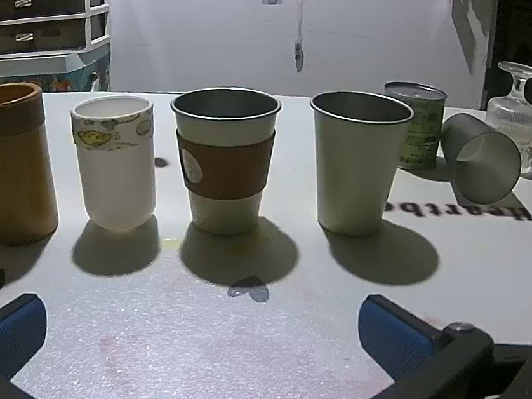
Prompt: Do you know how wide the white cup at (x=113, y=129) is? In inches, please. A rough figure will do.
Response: About 2 inches.

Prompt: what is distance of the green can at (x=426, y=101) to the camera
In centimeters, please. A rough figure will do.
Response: About 47 centimeters.

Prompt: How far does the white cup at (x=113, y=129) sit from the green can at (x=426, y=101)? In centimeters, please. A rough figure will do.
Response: About 34 centimeters.

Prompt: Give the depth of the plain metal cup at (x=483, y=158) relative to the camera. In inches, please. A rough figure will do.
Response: About 16 inches.

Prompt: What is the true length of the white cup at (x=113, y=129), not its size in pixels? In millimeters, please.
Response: About 113 millimeters.

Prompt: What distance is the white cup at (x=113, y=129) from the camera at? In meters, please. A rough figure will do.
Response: About 0.34 meters.

